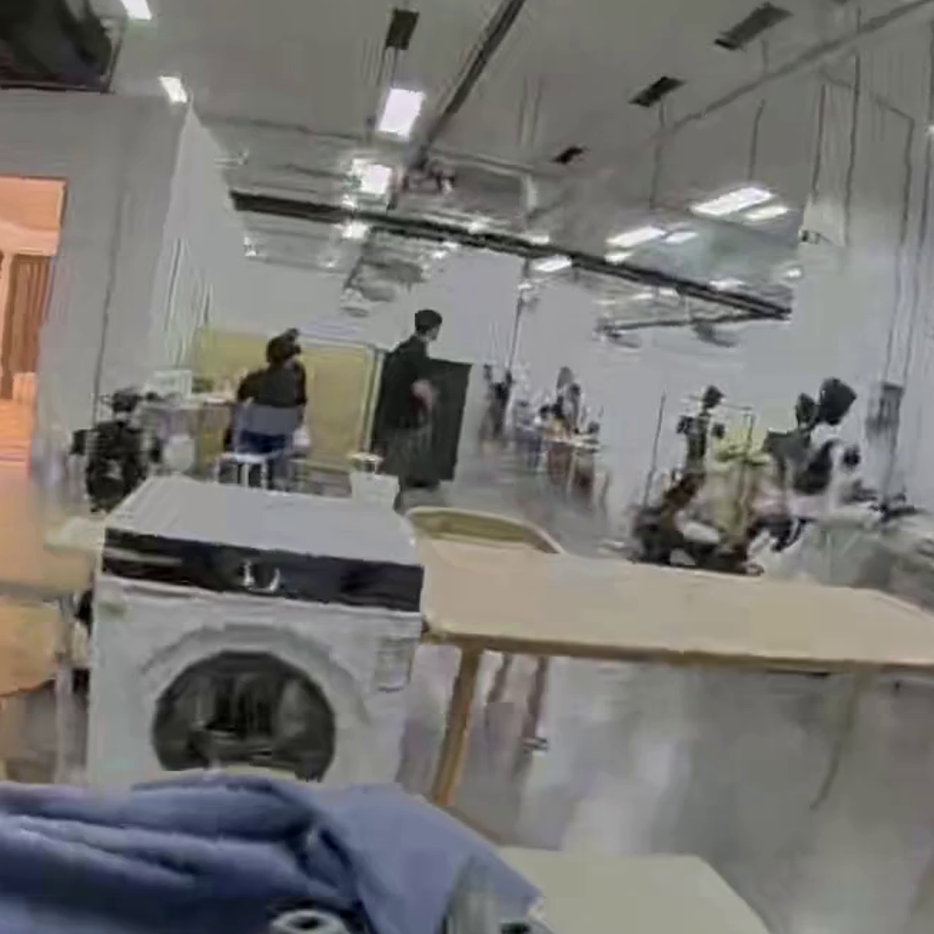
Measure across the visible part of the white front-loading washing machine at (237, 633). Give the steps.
Physical span ~ 58.6 cm
Edge pixels: (91, 629), (418, 639)
Span in pixels = sqrt((418 - 91)**2 + (639 - 629)**2) = 327 px
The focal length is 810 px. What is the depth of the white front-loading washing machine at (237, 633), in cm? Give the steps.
Depth = focal length * physical span / span in pixels = 810 * 58.6 / 327 = 145.2 cm
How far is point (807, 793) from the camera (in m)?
2.625
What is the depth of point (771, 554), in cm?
414.6
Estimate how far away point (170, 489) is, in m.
1.723
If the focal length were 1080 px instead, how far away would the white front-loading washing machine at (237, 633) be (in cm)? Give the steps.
Depth = focal length * physical span / span in pixels = 1080 * 58.6 / 327 = 193.5 cm
